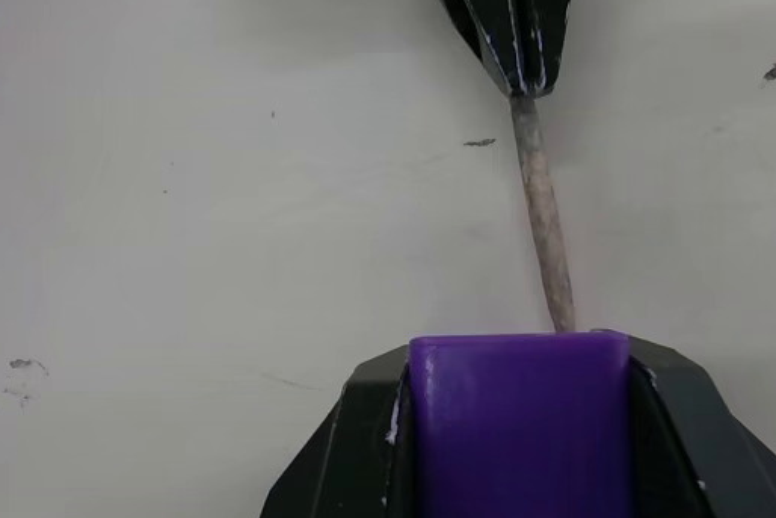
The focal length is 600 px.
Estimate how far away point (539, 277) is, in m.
0.11
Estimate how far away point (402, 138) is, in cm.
11.8
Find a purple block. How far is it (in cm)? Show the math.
Position in the image: (520, 416)
Edge pixels: (417, 451), (629, 445)
Apparent span = √((629 − 417)² + (451 − 445)²) = 212 px
Physical span ≈ 2.7 cm
Depth = focal length × physical span ÷ apparent span = 600 × 2.7 ÷ 212 = 7.6 cm
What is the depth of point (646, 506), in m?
0.07
